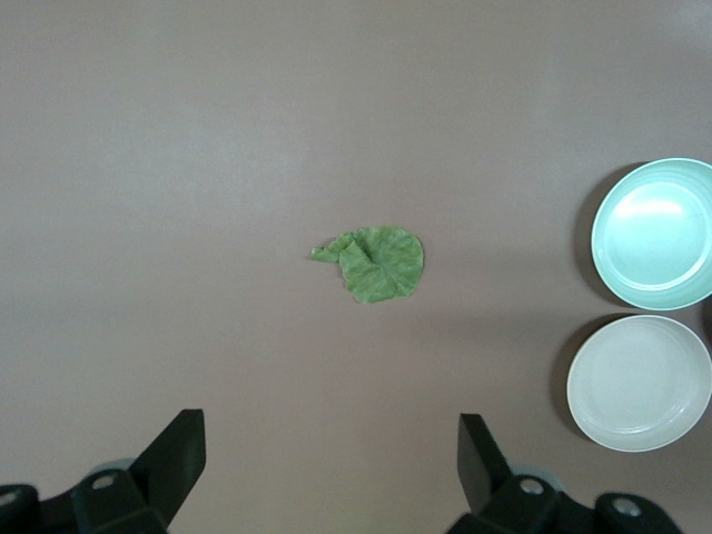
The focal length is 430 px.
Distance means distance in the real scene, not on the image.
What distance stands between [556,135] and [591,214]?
0.117 m

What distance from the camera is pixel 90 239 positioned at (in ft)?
1.958

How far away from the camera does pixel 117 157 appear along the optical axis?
0.580 meters

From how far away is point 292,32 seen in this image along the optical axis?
0.553 m

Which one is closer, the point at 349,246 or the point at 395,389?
the point at 349,246

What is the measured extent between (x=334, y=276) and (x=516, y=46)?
0.384m

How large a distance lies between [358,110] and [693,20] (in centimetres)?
43.7

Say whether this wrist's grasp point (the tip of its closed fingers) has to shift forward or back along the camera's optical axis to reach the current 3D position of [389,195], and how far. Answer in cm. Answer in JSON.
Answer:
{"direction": "forward", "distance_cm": 41.7}

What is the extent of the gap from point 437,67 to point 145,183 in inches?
16.53

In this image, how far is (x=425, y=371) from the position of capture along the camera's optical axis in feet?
2.024

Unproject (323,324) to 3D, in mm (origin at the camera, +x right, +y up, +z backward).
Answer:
(-51, -74, -610)

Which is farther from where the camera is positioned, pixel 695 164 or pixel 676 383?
pixel 676 383

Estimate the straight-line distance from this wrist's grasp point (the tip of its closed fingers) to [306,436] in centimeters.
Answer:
50.9

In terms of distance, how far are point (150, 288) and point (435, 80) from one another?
481mm

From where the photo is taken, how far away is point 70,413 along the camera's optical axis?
636mm

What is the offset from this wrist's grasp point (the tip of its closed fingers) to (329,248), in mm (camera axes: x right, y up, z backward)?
(-30, 94, -422)

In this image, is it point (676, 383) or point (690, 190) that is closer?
point (690, 190)

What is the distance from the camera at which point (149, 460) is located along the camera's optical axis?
117 millimetres

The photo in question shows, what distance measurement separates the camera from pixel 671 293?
57.8 cm

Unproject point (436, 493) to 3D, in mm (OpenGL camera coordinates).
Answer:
(116, -334, -645)

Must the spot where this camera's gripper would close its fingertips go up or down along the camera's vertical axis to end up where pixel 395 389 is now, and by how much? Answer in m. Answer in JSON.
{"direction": "down", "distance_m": 0.108}

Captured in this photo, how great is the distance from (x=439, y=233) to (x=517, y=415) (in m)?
0.291

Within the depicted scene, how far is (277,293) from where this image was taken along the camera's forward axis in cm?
60.4

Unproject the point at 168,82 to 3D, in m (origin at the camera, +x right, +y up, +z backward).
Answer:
(-0.252, 0.249, -0.564)

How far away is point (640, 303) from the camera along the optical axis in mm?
574
